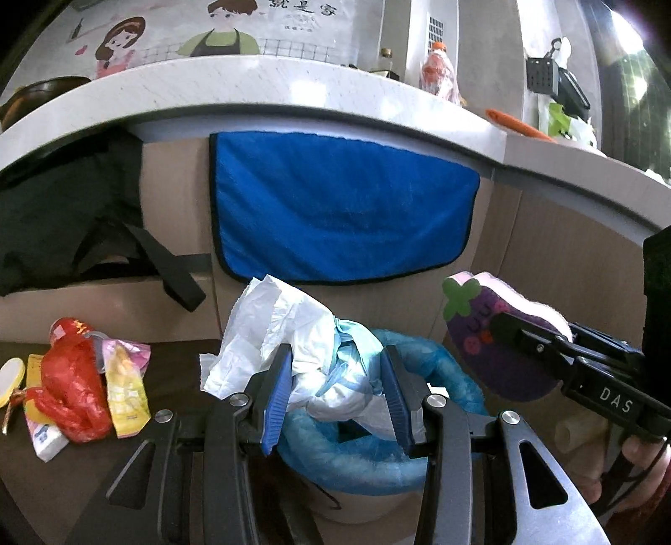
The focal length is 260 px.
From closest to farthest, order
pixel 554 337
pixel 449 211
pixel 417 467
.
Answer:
pixel 554 337 → pixel 417 467 → pixel 449 211

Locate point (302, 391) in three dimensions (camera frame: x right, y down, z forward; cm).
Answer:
(-1.4, 4.6, 10.3)

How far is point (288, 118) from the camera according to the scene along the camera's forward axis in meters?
0.225

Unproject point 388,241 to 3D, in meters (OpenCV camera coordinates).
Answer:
(0.066, -0.052, 0.317)

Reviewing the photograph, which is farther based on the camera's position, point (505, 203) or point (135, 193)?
point (505, 203)

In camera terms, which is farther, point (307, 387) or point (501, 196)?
point (501, 196)

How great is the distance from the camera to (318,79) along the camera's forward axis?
0.621ft

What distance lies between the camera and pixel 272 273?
0.282m

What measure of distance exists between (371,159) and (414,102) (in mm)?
88

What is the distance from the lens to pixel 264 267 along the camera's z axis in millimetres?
276

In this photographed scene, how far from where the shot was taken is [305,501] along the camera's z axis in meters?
0.187

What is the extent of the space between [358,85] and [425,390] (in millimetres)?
265

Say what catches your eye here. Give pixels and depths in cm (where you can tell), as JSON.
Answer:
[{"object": "small white-and-pink packet", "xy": [44, 436]}, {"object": "yellow-and-pink snack wrapper", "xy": [126, 390], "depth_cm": 18.2}, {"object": "bin", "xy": [453, 373], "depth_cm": 29.7}, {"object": "dark brown low table", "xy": [176, 377], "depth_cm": 24.2}, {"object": "round pale-yellow lid", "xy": [11, 382]}, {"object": "red plastic bag", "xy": [74, 386]}]

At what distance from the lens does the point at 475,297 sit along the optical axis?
0.479 feet

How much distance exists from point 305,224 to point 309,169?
0.197 ft

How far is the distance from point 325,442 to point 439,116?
0.373 meters

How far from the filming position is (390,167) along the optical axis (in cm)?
27.0

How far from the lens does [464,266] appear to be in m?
0.409
